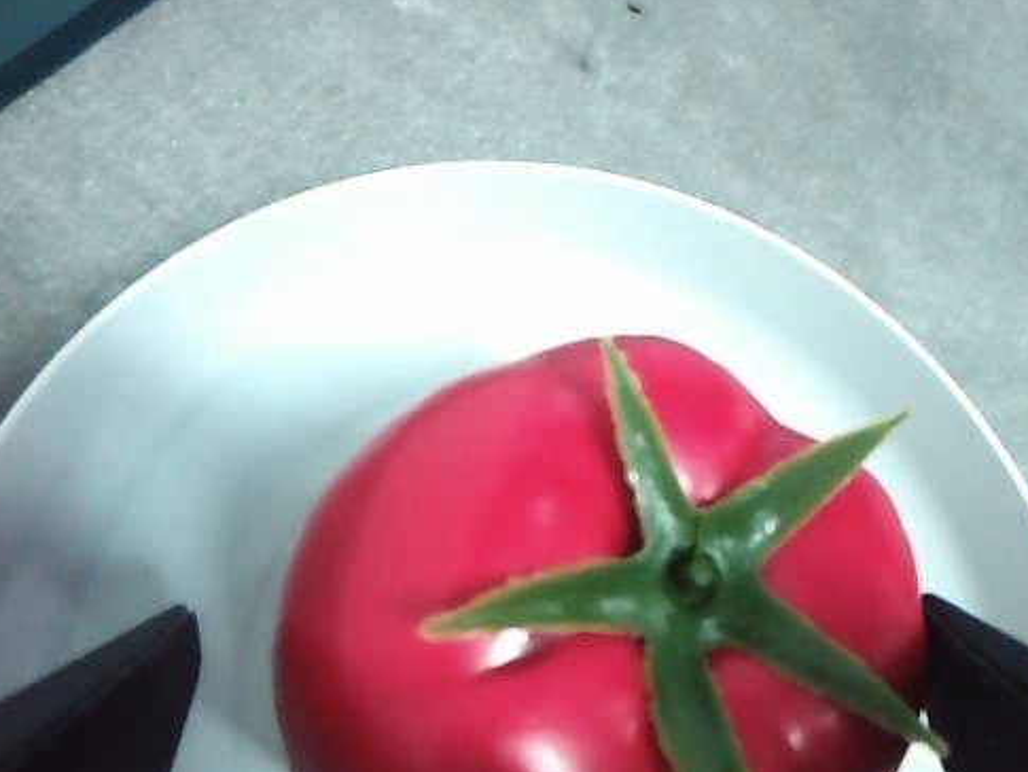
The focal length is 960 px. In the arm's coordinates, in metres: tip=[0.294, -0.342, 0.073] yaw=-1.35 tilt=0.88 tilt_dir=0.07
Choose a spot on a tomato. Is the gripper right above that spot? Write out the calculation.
Tomato: at (539, 753)
Spot straight below the gripper: (566, 626)
Offset right in the picture ≈ -0.009 m
Offset up in the picture ≈ -0.021 m
Picture right, in the arm's axes = (cos(yaw), sin(yaw)) = (cos(-1.35), sin(-1.35)) = (0.219, -0.976)
Picture up, in the arm's axes = (-sin(yaw), cos(yaw)) = (0.976, 0.219)
Move = offset right × picture right + offset up × picture up = -0.009 × (0.219, -0.976) + (-0.021) × (0.976, 0.219) = (-0.022, 0.004) m
Goal = tip + move = (0.294, -0.342) + (-0.022, 0.004) = (0.272, -0.338) m
Distance to move = √((-0.022)² + 0.004²) = 0.022 m
Lined up (within 0.02 m)? 0.022 ≥ 0.02, so no
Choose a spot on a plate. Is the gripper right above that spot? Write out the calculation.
Plate: at (153, 474)
Spot straight below the gripper: (566, 626)
Offset right in the picture ≈ -0.062 m
Offset up in the picture ≈ 0.032 m
Picture right, in the arm's axes = (cos(yaw), sin(yaw)) = (cos(-1.35), sin(-1.35)) = (0.219, -0.976)
Picture up, in the arm's axes = (-sin(yaw), cos(yaw)) = (0.976, 0.219)
Move = offset right × picture right + offset up × picture up = -0.062 × (0.219, -0.976) + 0.032 × (0.976, 0.219) = (0.018, 0.068) m
Goal = tip + move = (0.294, -0.342) + (0.018, 0.068) = (0.312, -0.274) m
Distance to move = √(0.018² + 0.068²) = 0.070 m
Lined up (within 0.02 m)? 0.070 ≥ 0.02, so no
